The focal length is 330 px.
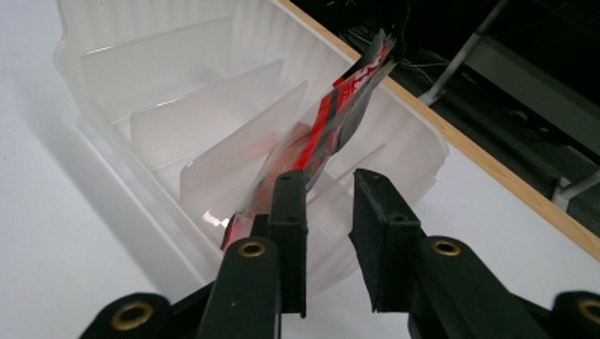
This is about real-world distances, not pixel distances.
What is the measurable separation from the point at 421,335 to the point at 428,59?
2.120 meters

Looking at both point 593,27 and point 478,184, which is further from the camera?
point 593,27

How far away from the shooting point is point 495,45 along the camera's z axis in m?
1.423

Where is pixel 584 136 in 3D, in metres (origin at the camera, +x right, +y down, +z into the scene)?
(1.217, -0.142, 1.386)

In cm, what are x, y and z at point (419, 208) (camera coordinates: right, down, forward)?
(10.8, 3.5, 29.4)

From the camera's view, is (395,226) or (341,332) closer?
(395,226)

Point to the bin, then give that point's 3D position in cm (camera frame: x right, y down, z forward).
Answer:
[136,61], at (-11.4, -7.6, 22.9)

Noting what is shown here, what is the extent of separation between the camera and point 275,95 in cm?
28.5

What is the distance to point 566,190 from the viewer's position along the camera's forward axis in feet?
4.854

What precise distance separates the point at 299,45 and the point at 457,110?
171.1 cm

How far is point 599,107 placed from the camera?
51.75 inches

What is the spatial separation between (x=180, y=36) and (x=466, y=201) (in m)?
0.294

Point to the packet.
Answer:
(338, 116)

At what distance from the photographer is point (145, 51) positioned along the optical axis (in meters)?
0.231

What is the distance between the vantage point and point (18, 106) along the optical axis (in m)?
0.235

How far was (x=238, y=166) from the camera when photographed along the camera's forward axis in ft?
0.763

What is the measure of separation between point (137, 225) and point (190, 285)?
5.3cm

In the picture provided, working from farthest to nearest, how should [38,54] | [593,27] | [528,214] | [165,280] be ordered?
[593,27] → [528,214] → [38,54] → [165,280]

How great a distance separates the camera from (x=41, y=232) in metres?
0.192
